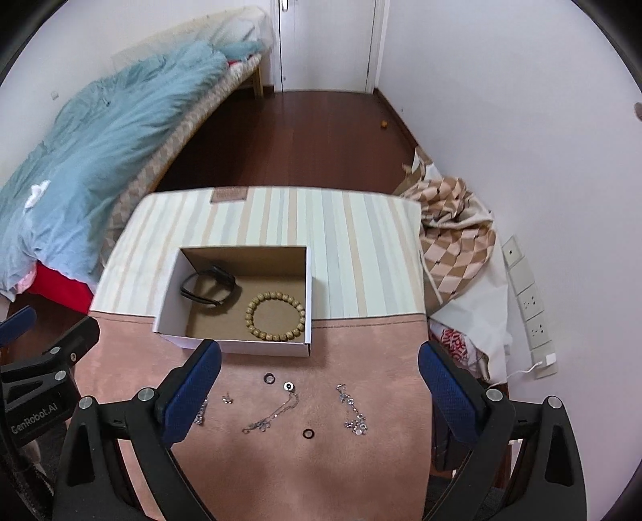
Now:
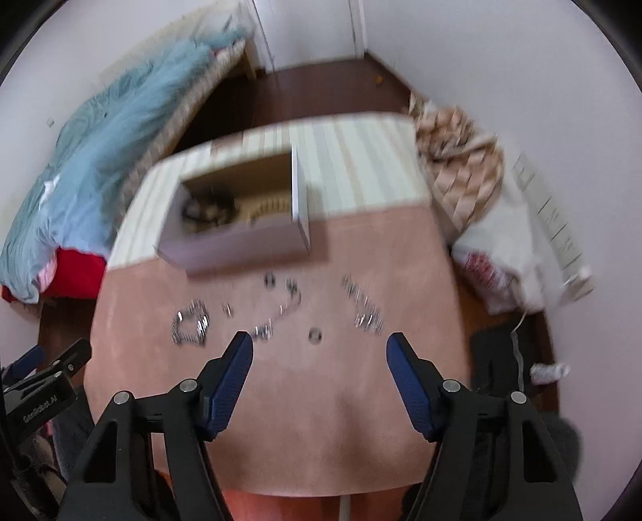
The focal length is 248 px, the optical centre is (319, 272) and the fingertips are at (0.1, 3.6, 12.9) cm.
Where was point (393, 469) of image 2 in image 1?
out of view
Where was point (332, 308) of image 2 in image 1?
[325, 411]
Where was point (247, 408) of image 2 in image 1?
[245, 483]
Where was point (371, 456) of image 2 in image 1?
out of view
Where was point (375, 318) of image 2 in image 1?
[361, 424]
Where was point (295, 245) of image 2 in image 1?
[298, 353]
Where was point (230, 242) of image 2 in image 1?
[233, 345]
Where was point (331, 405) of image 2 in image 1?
[318, 488]
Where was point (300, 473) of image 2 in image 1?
out of view
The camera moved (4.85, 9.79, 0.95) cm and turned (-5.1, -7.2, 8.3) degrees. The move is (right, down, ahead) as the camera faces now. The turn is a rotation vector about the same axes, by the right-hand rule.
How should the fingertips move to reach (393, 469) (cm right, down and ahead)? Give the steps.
Same point in image 1: out of view, so can't triangulate
Depth ≈ 17.6 cm
Right of the camera ≈ 7.2 cm
Down from the camera ≈ 19.3 cm
From the fingertips = (right, down, depth) − fingertips = (7.2, 19.3, 17.6) − (0.1, 3.6, 12.9) = (7.1, 15.7, 4.7) cm
Between the fingers? no
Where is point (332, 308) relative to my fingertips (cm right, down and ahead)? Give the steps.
Same point in image 1: (325, 411)
Lens distortion: too large to triangulate
Depth ≈ 25.8 cm
Right of the camera = (x − centre x) × depth / focal length = (332 − 319) × 25.8 / 248 = 1.4 cm
Down from the camera = (y − centre y) × depth / focal length = (308 − 272) × 25.8 / 248 = 3.7 cm
From the fingertips = (right, down, depth) − fingertips = (1.4, 3.7, 25.8) − (0.1, 3.6, 12.9) = (1.3, 0.1, 12.9) cm
Between the fingers? no
